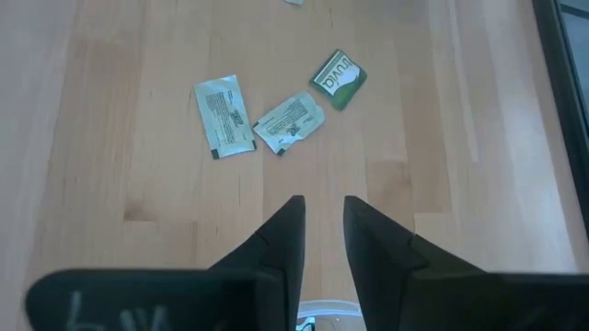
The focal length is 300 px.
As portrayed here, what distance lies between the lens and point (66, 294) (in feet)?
0.113

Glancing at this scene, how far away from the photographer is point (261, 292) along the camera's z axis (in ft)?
0.122

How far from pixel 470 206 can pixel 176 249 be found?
276 mm

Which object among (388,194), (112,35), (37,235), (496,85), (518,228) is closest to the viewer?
(37,235)

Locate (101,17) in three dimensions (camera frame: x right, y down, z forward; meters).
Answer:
(-0.144, -0.111, 0.221)

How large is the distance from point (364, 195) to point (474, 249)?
0.129 metres

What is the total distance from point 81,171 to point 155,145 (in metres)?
0.049

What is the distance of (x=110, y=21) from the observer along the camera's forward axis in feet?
0.731

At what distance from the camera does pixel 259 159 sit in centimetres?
23.7

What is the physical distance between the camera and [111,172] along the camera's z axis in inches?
7.93

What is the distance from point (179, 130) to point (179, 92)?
1.19 inches

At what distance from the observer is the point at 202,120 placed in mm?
229

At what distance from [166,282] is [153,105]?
21.4cm

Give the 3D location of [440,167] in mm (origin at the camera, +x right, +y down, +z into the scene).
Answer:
(146, 3, 297)

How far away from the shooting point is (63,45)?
20.8 centimetres

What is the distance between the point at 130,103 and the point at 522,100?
16.82 inches

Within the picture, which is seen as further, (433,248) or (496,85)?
(496,85)

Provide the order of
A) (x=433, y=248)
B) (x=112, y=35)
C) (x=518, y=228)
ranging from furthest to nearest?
(x=518, y=228) → (x=112, y=35) → (x=433, y=248)

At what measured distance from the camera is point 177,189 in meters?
0.213

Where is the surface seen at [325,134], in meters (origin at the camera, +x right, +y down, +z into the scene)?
(0.027, -0.026, 0.262)

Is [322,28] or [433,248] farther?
[322,28]

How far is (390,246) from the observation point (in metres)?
0.067

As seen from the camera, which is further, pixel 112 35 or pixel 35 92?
pixel 112 35
